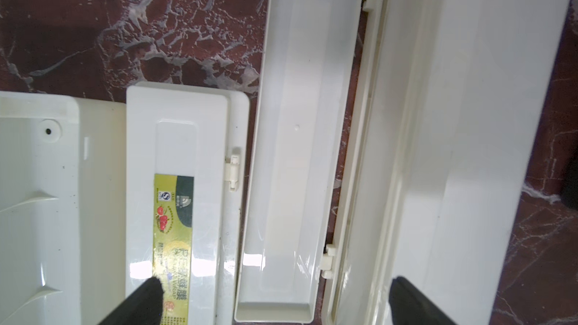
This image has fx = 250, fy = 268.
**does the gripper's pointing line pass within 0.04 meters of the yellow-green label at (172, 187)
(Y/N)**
N.

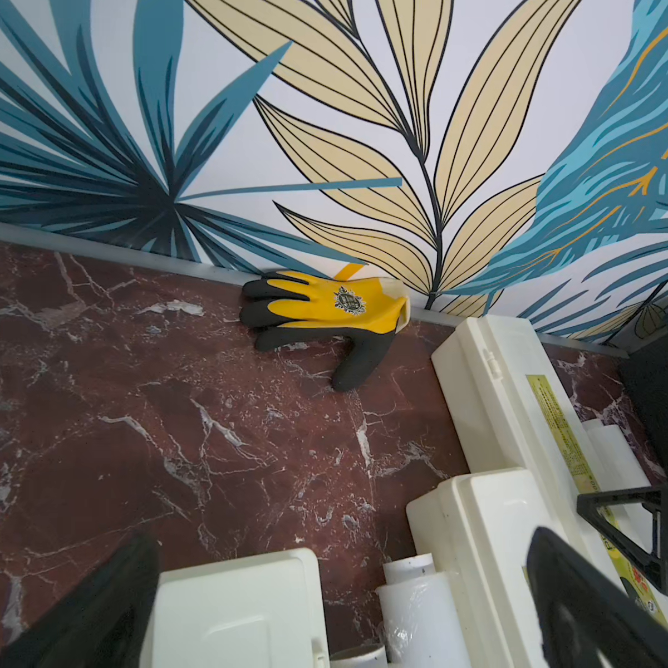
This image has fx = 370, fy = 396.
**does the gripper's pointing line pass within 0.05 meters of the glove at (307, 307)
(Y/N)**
N.

